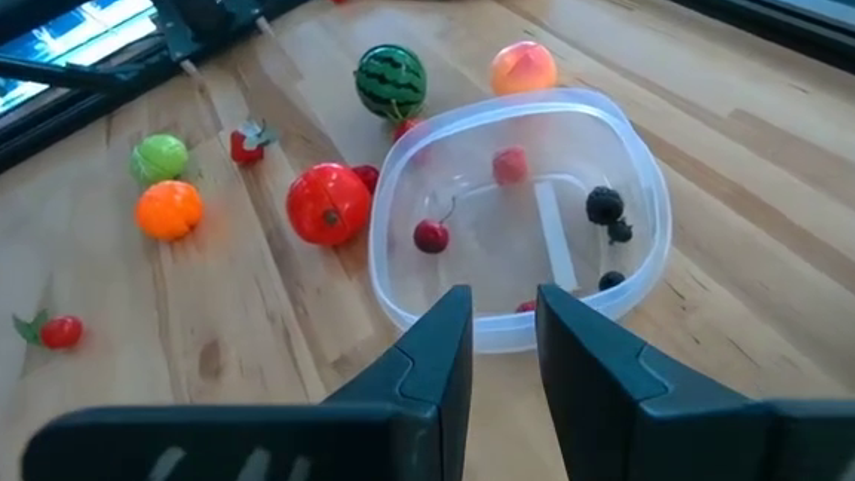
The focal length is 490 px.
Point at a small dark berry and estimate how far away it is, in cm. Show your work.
Location: (604, 201)
Endpoints: (604, 187), (604, 224)
Apparent size = 224 - 187 = 37 px
True size ≈ 2.4 cm
Distance = focal length · true size / apparent size = 490 · 2.4 / 37 = 31.8 cm
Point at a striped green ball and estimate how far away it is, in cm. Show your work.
Location: (389, 73)
Endpoints: (390, 45), (390, 119)
Apparent size = 119 - 45 = 74 px
True size ≈ 6.2 cm
Distance = focal length · true size / apparent size = 490 · 6.2 / 74 = 41.1 cm
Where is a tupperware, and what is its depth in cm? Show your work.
Location: (529, 242)
Endpoints: (369, 259), (664, 185)
Apparent size = √((664 - 369)² + (259 - 185)²) = 304 px
True size ≈ 20.4 cm
Distance = focal length · true size / apparent size = 490 · 20.4 / 304 = 32.9 cm
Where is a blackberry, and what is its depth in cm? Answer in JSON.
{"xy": [621, 229], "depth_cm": 30.2}
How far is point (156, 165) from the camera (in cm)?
44.4
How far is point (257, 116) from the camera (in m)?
0.501
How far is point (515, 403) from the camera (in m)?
0.263
